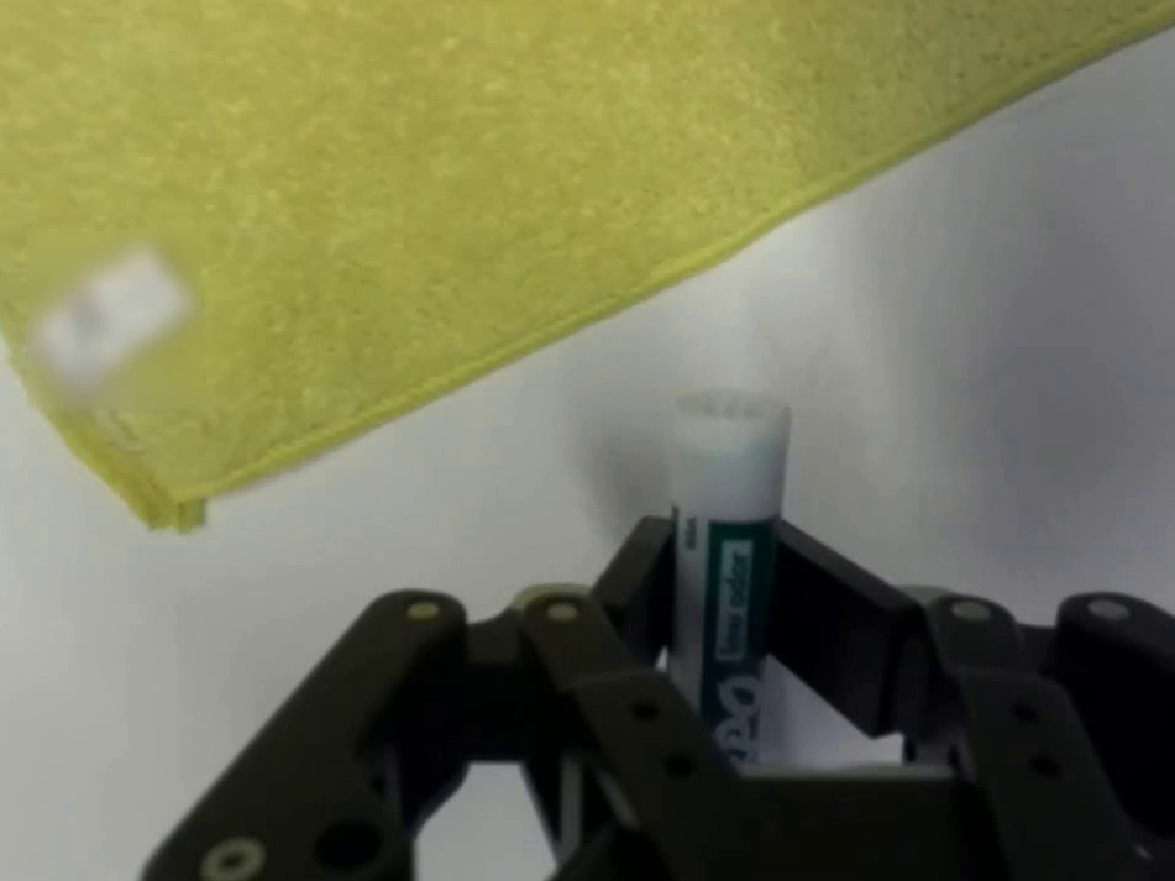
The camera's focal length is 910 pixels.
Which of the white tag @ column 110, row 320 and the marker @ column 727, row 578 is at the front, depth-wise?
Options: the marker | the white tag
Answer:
the marker
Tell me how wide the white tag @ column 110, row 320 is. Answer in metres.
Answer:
0.022 metres
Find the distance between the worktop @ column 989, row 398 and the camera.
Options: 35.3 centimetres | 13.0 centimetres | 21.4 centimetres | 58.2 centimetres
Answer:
21.4 centimetres
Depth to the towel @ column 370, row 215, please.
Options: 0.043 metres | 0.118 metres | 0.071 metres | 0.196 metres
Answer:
0.196 metres
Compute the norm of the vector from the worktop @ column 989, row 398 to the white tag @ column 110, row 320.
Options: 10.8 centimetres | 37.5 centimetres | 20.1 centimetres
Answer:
20.1 centimetres
